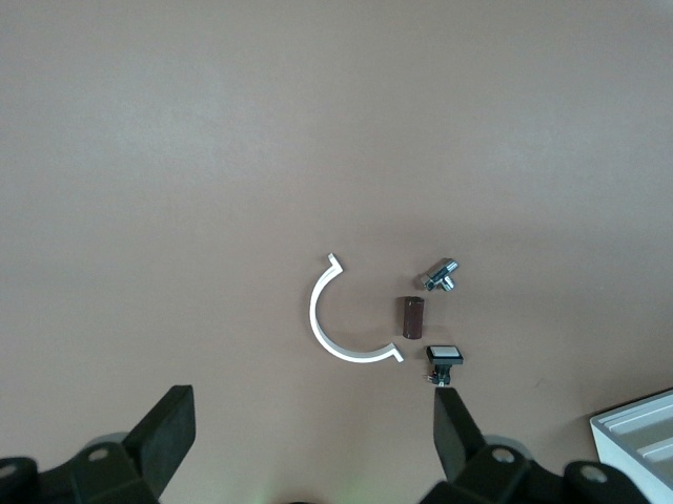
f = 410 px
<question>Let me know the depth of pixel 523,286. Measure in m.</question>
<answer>0.642 metres</answer>
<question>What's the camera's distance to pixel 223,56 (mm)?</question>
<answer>556 millimetres</answer>
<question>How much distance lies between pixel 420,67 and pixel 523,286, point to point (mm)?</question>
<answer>366 millimetres</answer>
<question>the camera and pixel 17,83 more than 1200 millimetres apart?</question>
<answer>no</answer>
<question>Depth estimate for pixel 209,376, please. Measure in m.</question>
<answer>0.647 metres</answer>
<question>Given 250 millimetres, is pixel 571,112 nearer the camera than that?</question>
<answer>no</answer>
